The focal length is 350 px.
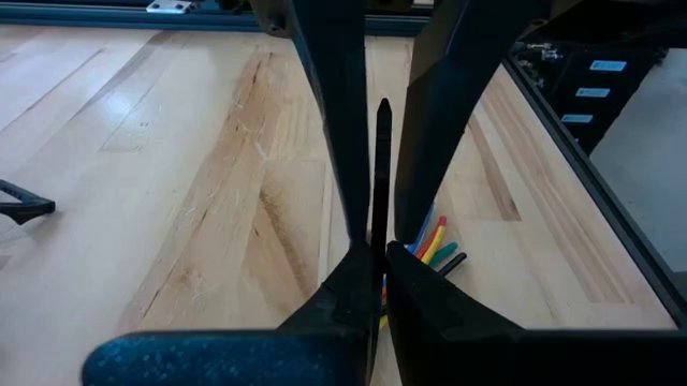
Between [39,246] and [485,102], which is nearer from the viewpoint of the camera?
[39,246]

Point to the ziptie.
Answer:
(381, 161)

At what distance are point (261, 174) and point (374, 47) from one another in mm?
255

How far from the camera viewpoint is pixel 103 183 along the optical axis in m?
0.254

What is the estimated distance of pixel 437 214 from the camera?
0.242 m

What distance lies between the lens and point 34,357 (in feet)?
0.556

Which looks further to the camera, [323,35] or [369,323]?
[323,35]

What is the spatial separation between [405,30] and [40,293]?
45.4cm

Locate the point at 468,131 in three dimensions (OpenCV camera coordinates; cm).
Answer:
(11.0, -5.8, 31.2)

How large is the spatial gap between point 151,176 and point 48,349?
0.128m

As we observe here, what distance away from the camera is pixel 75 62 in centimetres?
38.3

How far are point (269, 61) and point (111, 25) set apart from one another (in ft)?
0.779

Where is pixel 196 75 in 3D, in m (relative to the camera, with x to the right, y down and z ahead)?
(-0.160, -0.129, 0.370)

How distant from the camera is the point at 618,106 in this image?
0.492 metres

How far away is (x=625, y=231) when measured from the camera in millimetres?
233

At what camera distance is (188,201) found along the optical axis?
0.245 meters

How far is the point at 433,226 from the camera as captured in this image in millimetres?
234
